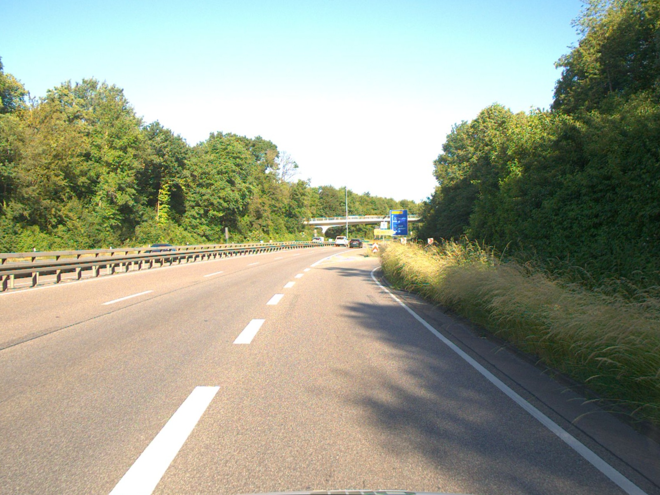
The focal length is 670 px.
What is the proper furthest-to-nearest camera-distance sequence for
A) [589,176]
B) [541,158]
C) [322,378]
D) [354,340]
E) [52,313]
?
[541,158] → [589,176] → [52,313] → [354,340] → [322,378]

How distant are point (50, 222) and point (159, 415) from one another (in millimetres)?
71536

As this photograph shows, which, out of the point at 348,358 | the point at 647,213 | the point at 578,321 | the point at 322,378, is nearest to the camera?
the point at 578,321

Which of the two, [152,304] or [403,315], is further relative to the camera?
[152,304]

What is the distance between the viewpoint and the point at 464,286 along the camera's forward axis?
37.6ft

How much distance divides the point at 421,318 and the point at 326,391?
6749mm

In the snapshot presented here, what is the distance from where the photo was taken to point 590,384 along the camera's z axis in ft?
22.9

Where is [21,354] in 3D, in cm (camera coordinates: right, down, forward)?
(-405, 134, 875)

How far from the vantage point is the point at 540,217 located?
19.7 meters

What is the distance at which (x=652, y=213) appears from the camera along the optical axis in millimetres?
14405

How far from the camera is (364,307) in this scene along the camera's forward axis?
15.2 m

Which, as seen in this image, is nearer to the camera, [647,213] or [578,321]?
[578,321]

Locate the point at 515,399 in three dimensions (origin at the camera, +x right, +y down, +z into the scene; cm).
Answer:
(182, 142, 656)

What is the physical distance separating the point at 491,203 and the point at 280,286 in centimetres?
1119

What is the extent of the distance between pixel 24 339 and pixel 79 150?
2948 inches

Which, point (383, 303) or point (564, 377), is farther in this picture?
point (383, 303)

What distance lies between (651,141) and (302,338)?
9.42 meters

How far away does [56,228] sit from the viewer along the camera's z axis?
68788 mm

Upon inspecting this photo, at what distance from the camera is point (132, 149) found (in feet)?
252

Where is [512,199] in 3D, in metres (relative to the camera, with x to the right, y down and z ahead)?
(6.08, -1.53, 22.18)

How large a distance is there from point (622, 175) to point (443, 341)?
7.49 metres

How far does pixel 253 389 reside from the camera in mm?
6811

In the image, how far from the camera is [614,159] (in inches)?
626
